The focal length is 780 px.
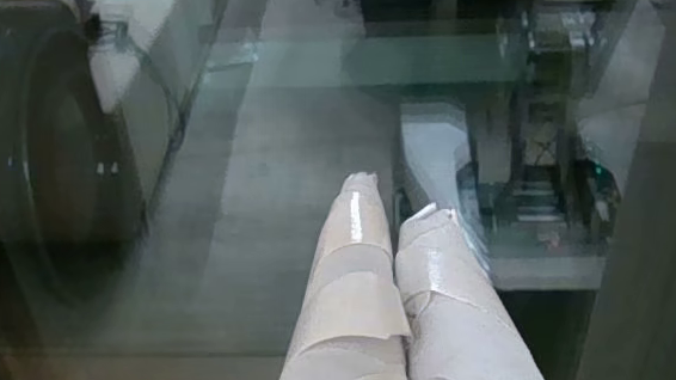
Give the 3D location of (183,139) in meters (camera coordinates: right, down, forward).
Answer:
(-0.149, -0.046, 0.758)

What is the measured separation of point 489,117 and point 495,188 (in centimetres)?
8.0

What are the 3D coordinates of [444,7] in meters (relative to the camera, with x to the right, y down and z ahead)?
(0.088, -0.147, 0.672)

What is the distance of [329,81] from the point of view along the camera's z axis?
71.8 cm

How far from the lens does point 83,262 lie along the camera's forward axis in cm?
85.3

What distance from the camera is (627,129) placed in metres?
0.72

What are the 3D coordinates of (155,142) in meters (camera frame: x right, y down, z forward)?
(-0.176, -0.043, 0.760)

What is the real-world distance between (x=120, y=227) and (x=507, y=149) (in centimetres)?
40.3

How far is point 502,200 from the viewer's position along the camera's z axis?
783 millimetres

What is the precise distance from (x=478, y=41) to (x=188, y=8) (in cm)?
24.8

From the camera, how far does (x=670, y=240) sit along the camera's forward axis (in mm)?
796

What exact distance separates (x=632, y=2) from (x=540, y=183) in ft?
0.61

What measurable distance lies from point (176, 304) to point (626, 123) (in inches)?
20.22

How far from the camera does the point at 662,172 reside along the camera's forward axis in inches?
29.54

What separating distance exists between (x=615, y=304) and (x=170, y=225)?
49.4cm

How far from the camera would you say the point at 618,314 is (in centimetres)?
86.8

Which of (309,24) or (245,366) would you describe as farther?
(245,366)

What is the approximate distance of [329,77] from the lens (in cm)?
71.7

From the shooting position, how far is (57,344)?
0.93 meters
